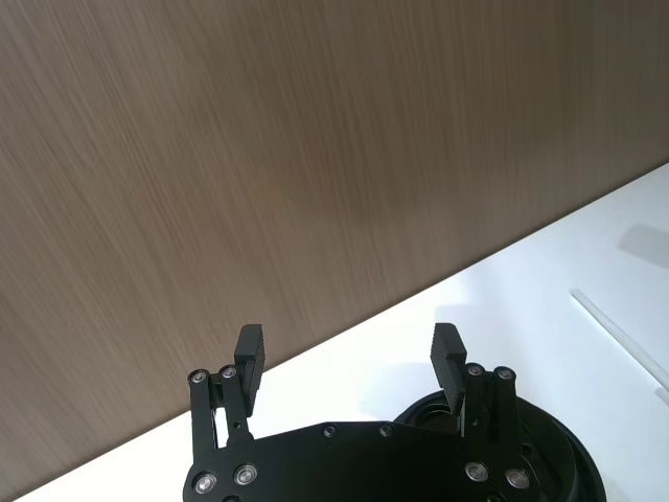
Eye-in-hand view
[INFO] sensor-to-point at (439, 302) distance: 438 millimeters
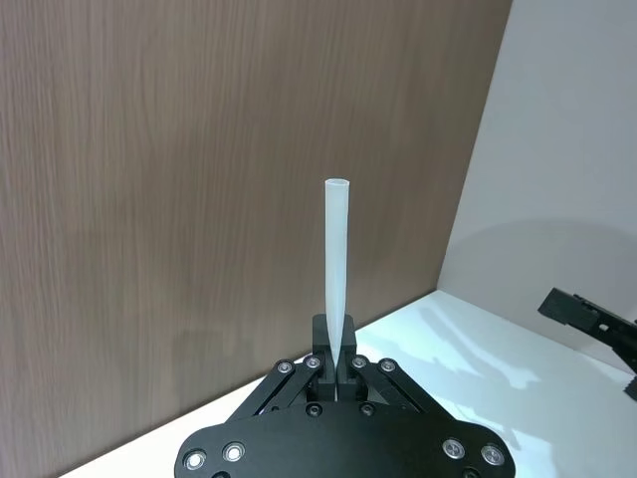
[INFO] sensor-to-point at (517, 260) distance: 769 millimeters
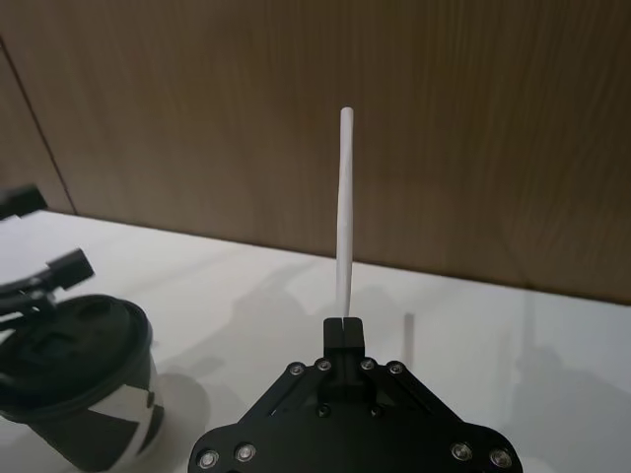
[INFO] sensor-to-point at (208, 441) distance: 106 millimeters
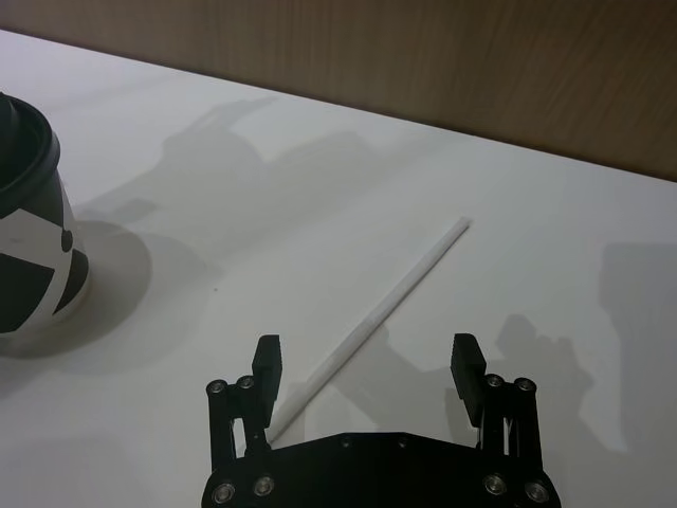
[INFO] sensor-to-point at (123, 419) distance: 195 millimeters
